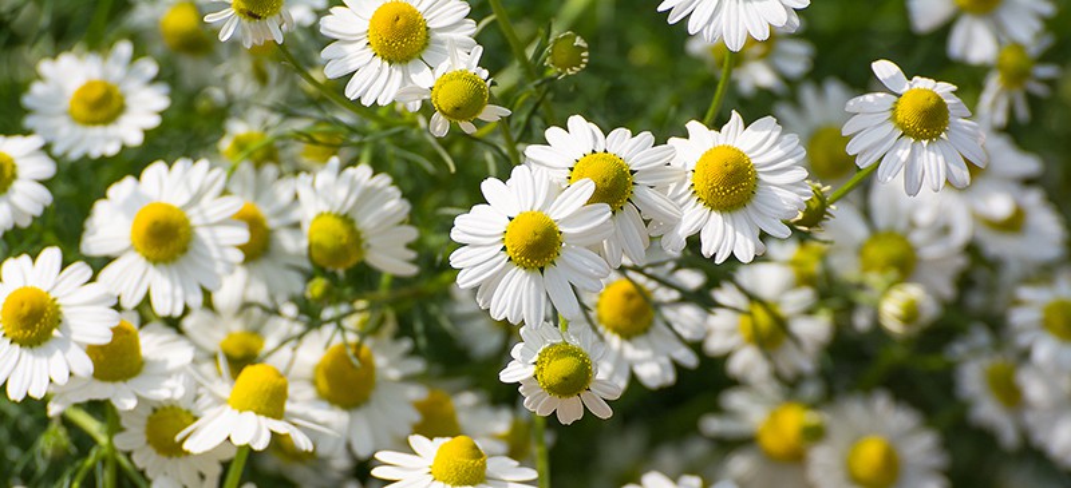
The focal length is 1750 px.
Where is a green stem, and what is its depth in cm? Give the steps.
Location: (720, 87)
Opposite edges: (707, 125), (732, 52)
Span in pixels = √((732 - 707)² + (125 - 52)²) = 77 px
Actual span ≈ 1.0 cm
Depth = focal length · actual span / span in pixels = 1750 · 1.0 / 77 = 22.7 cm
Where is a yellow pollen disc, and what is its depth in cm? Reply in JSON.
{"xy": [605, 178], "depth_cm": 22.2}
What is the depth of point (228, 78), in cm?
32.3
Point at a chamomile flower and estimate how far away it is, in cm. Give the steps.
Location: (166, 235)
Opposite edges: (98, 277), (237, 197)
Span in pixels = √((237 - 98)² + (277 - 197)²) = 160 px
Actual span ≈ 2.4 cm
Depth = focal length · actual span / span in pixels = 1750 · 2.4 / 160 = 26.2 cm
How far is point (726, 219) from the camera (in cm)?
22.9
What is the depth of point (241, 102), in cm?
30.9
